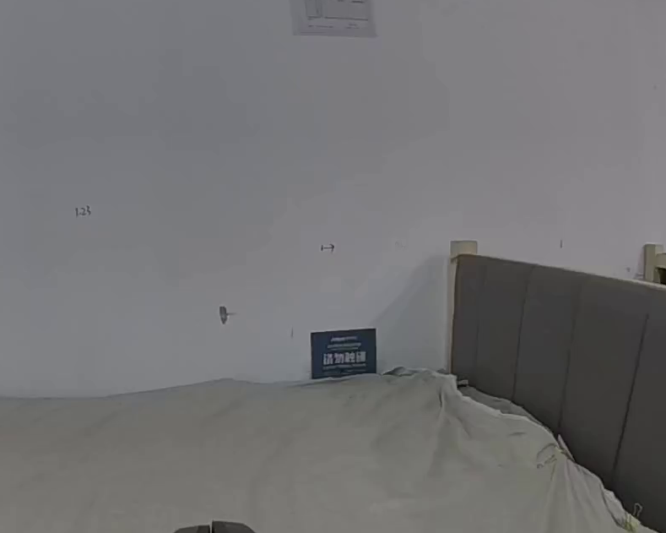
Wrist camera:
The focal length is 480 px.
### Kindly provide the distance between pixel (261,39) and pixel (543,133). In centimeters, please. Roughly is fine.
Looks like 86 cm.

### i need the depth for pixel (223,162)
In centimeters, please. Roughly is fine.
116 cm from the camera.

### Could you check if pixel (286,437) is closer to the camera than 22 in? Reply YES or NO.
NO.

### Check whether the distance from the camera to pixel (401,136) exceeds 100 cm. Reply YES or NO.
YES.

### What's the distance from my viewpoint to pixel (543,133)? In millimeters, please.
That's 1374 mm.

